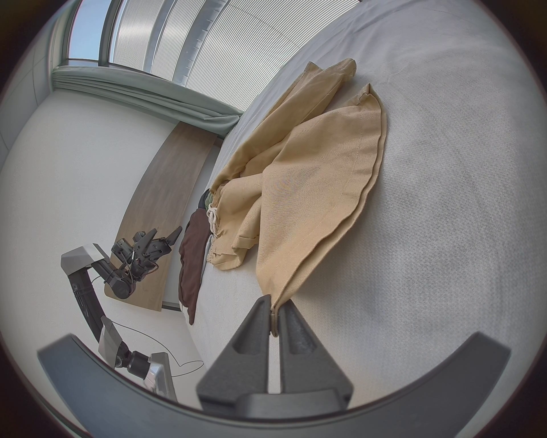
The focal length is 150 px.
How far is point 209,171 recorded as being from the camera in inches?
44.94

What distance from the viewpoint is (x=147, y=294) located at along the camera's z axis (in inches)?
26.48

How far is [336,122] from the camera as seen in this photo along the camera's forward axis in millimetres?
123

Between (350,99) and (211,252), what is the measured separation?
40.6 centimetres

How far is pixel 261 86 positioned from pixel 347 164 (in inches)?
50.64

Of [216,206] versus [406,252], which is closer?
[406,252]

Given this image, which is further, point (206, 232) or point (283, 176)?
point (206, 232)

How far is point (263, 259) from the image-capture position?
0.12 meters

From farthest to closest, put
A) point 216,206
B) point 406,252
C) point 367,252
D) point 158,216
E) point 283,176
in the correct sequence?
point 158,216 → point 216,206 → point 283,176 → point 367,252 → point 406,252

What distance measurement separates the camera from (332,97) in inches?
5.72

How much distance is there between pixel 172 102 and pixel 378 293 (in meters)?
1.54

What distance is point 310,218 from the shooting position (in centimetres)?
11.8

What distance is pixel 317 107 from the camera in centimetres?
15.5

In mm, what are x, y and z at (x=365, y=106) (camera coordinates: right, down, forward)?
(89, -109, 107)

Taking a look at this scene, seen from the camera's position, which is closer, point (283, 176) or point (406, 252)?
point (406, 252)

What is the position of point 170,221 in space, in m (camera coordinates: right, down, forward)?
(-0.692, 0.011, 0.877)

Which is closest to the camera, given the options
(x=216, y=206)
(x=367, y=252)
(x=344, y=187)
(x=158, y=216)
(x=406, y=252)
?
(x=406, y=252)

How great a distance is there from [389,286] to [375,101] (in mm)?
156

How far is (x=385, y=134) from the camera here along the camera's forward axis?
0.09 meters

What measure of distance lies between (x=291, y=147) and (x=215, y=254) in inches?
11.36

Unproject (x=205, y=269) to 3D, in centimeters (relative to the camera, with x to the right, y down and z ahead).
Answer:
(-20.5, 15.4, 41.8)

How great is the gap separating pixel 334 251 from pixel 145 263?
0.44 m

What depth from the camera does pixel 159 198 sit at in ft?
2.84
